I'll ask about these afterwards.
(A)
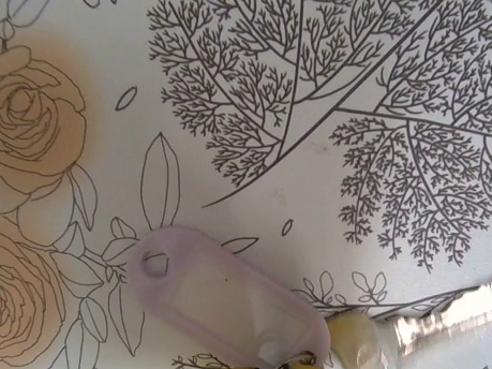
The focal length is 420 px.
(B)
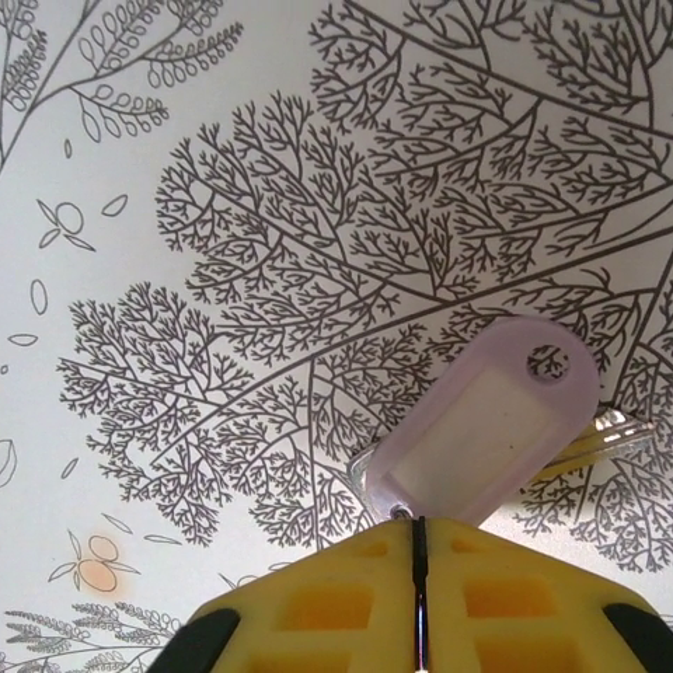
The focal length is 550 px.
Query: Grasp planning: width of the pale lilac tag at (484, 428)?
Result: About 0.02 meters.
